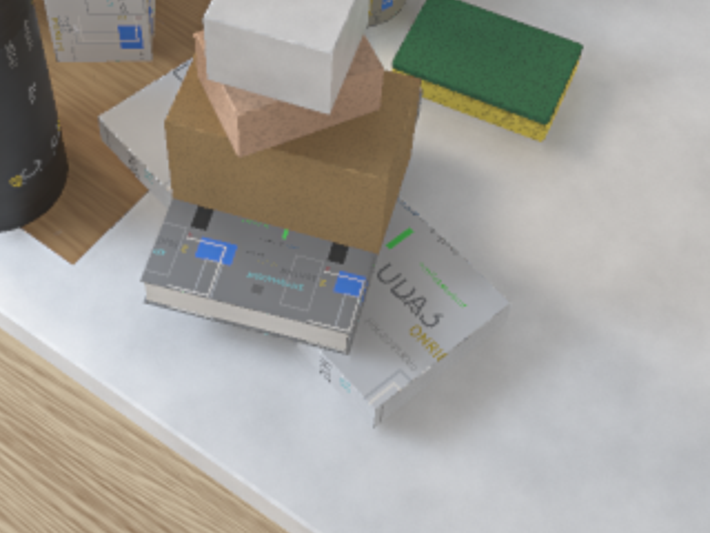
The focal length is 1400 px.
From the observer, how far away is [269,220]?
777 millimetres

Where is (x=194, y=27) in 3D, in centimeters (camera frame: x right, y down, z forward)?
(-10.6, -15.7, 91.5)

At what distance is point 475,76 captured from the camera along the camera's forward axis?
87.5cm

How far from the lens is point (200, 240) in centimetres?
77.3

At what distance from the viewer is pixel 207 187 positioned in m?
0.766

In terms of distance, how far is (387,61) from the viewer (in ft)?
2.983

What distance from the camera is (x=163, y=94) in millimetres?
855

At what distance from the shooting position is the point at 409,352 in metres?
0.772

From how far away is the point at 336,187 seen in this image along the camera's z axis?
73.0 centimetres

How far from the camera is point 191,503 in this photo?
1.615 metres
